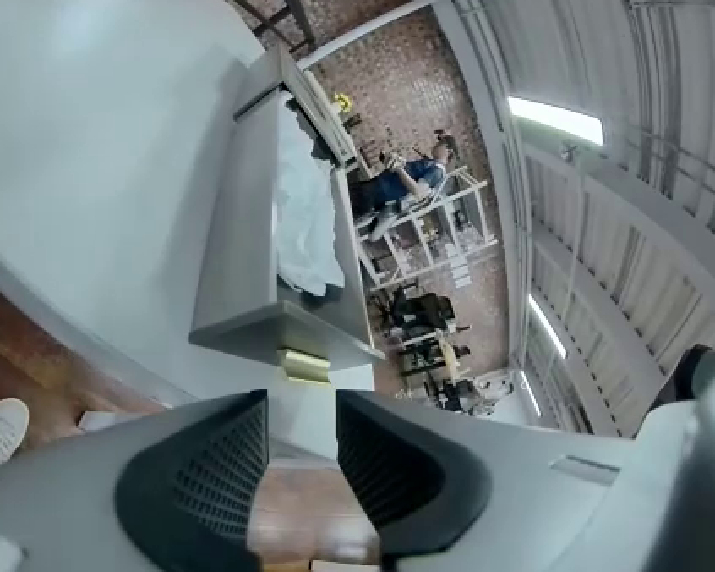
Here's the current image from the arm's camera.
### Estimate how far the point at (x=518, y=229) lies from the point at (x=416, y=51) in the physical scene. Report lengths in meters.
~2.81 meters

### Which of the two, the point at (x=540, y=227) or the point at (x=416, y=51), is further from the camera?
the point at (x=540, y=227)

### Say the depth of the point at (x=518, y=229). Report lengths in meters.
~3.68 meters

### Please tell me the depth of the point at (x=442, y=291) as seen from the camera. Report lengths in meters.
~4.50 meters

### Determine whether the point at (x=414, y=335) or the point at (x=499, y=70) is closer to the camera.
the point at (x=499, y=70)

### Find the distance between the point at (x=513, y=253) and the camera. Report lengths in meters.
~4.06 meters

